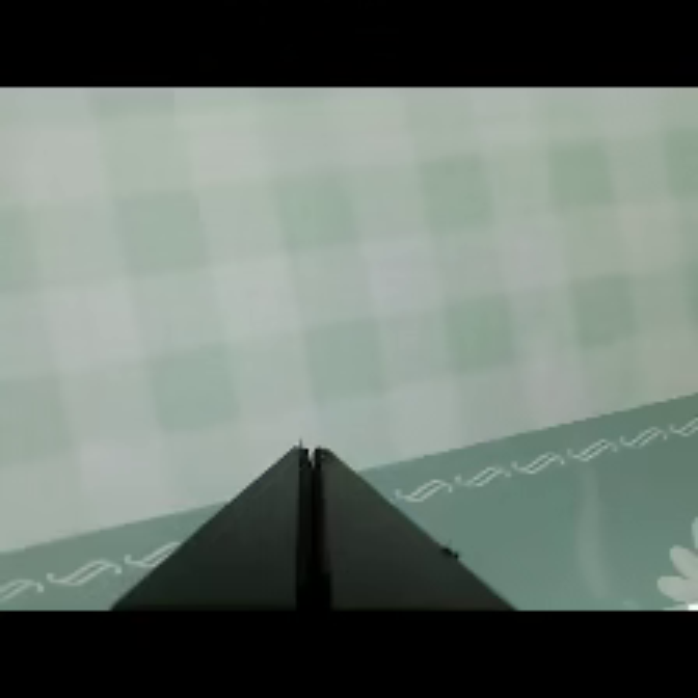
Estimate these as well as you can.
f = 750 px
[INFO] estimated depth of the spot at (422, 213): 39.9 cm
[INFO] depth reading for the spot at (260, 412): 37.1 cm
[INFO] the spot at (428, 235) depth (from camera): 39.9 cm
